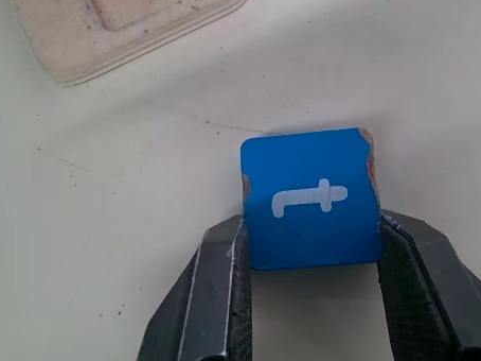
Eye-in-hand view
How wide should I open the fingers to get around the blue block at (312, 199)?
2.9 centimeters
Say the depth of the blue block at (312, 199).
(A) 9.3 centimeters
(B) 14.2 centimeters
A
